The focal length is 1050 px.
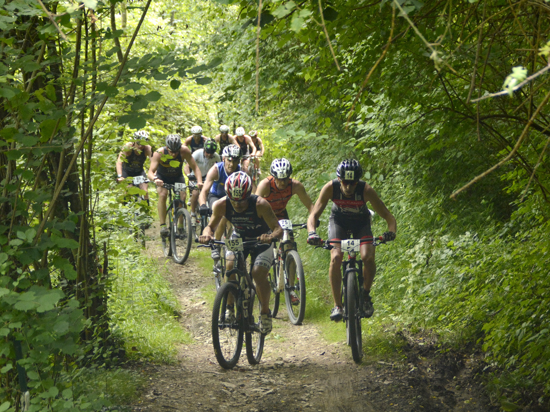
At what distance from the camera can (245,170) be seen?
78.5ft

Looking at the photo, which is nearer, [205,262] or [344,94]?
[344,94]

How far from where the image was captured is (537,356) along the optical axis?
8.49 m

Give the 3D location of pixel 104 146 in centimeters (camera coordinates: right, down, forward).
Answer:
(-164, -58, 1014)

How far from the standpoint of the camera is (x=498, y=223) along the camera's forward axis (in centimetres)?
1258

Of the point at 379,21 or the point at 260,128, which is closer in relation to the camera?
the point at 379,21

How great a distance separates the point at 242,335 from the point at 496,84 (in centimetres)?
520

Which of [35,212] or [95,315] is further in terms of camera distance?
[95,315]

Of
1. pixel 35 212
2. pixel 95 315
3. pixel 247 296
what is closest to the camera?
pixel 35 212

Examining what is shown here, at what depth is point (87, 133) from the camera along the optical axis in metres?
6.39

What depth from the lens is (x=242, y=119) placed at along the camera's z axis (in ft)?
102

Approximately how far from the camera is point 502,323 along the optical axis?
30.6ft

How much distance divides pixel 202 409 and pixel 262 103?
51.9ft

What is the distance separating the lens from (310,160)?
2269 centimetres

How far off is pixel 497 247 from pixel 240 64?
1000 centimetres

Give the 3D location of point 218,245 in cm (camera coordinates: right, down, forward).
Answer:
(-73, 51, 1363)

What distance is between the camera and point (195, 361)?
43.5ft

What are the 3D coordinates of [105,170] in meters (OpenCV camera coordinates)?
(-1.70, -0.36, 10.55)

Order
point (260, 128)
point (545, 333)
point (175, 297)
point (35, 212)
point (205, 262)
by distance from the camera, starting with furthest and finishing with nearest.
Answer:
point (260, 128), point (205, 262), point (175, 297), point (545, 333), point (35, 212)

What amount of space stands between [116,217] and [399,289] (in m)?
5.45

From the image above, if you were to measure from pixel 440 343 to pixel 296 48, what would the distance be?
686 cm

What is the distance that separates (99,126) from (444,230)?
19.2ft

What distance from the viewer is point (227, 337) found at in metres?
12.5
